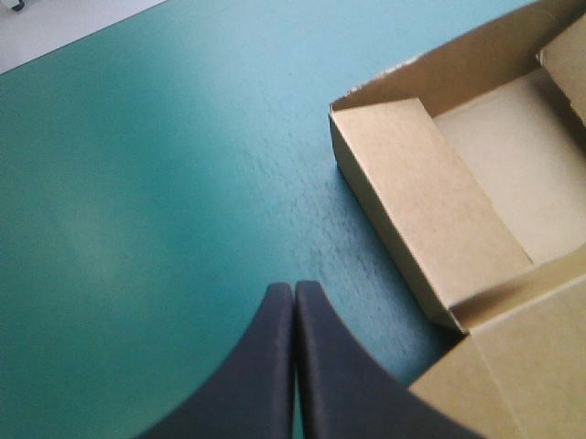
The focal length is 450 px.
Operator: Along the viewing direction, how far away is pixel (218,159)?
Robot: 48.2 centimetres
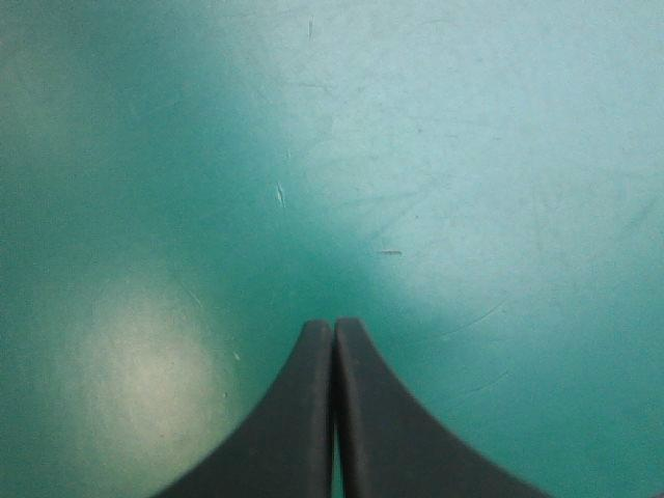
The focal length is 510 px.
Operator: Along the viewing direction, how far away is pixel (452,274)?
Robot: 20.4 centimetres
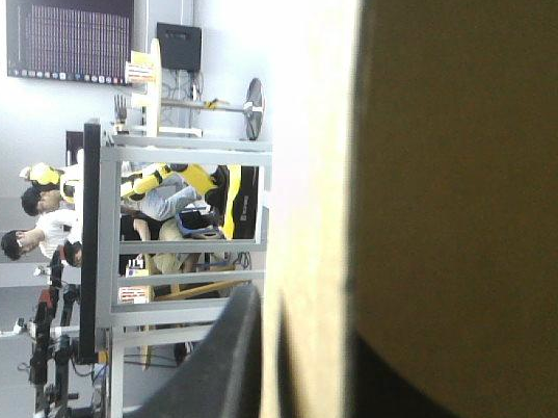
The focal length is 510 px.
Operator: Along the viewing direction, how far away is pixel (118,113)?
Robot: 423.2 centimetres
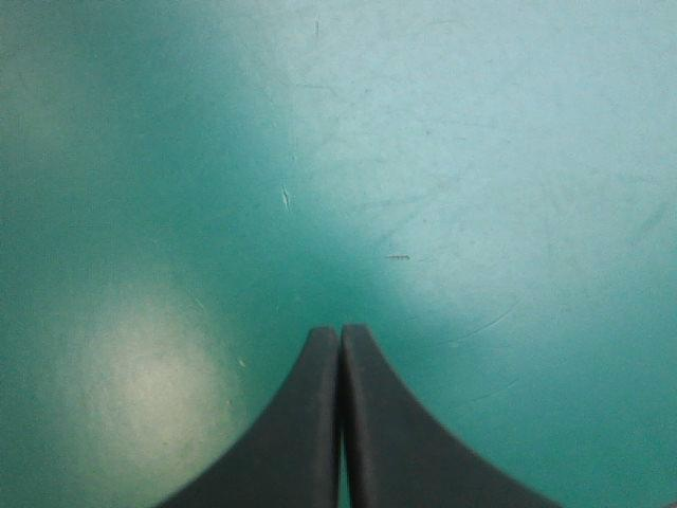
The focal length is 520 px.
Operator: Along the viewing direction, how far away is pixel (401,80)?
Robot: 21.0 centimetres
